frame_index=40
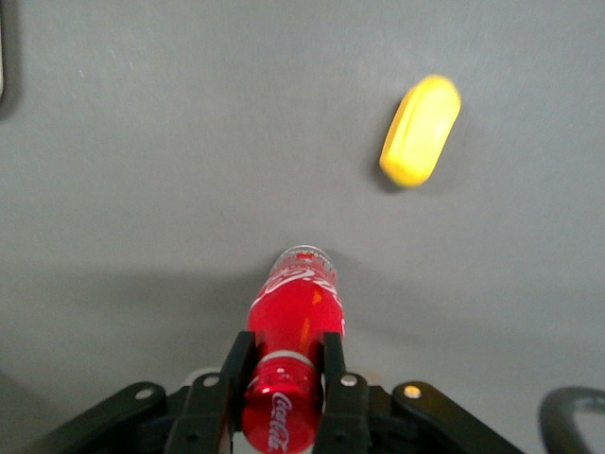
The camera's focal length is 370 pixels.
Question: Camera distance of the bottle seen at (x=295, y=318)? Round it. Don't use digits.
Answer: seventeen centimetres

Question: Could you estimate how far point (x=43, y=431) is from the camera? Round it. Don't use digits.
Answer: thirty-three centimetres

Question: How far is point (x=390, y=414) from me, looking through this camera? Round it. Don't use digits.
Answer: ten centimetres

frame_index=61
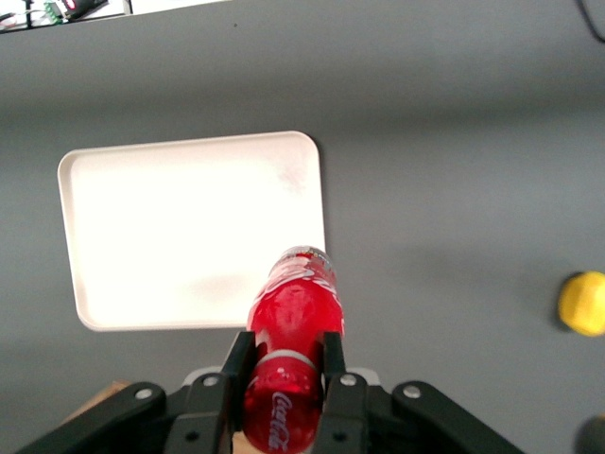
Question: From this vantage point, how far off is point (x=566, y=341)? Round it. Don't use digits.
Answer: fifty centimetres

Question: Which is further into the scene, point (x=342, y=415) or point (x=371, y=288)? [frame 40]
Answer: point (x=371, y=288)

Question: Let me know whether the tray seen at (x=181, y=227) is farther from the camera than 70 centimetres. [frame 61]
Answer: nope

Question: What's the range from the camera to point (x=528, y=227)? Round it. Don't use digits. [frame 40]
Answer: thirty-one centimetres

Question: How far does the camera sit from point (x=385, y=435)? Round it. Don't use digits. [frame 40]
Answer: ten centimetres

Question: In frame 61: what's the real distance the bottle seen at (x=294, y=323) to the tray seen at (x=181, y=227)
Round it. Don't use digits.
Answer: thirty-nine centimetres

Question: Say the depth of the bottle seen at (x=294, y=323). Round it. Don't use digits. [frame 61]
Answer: sixteen centimetres

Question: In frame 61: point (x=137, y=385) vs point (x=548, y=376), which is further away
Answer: point (x=548, y=376)

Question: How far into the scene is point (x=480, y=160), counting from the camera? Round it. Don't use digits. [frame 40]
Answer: thirty centimetres

